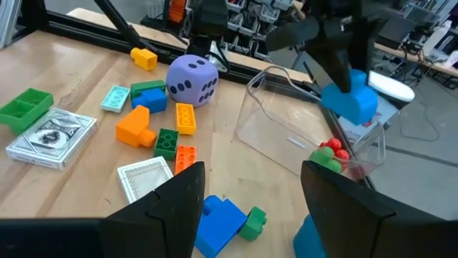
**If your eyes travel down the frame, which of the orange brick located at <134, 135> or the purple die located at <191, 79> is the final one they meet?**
the orange brick

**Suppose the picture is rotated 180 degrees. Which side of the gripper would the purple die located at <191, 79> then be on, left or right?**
right

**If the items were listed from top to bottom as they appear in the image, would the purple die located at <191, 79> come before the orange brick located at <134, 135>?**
yes

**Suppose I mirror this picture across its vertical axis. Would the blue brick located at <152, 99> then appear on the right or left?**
right

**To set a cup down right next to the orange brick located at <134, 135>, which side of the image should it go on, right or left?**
left

